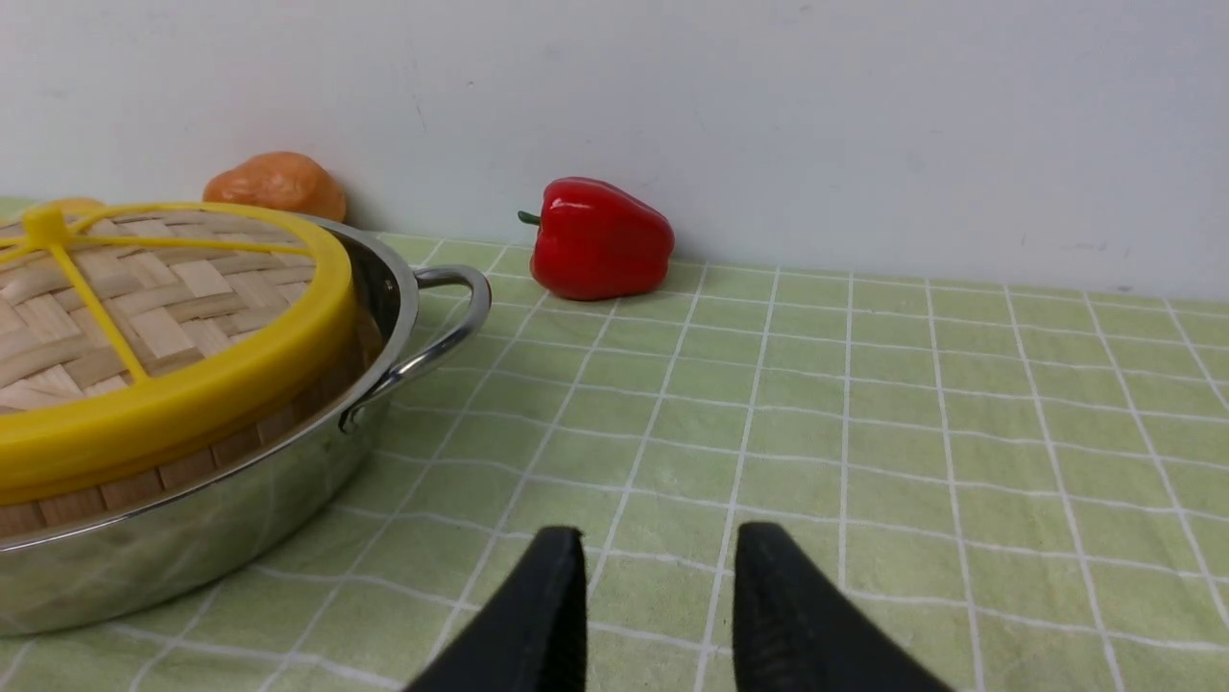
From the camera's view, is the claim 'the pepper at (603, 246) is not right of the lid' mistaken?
Yes
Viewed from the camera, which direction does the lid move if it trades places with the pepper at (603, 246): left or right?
Right
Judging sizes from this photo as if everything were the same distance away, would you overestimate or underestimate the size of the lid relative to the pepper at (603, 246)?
Overestimate
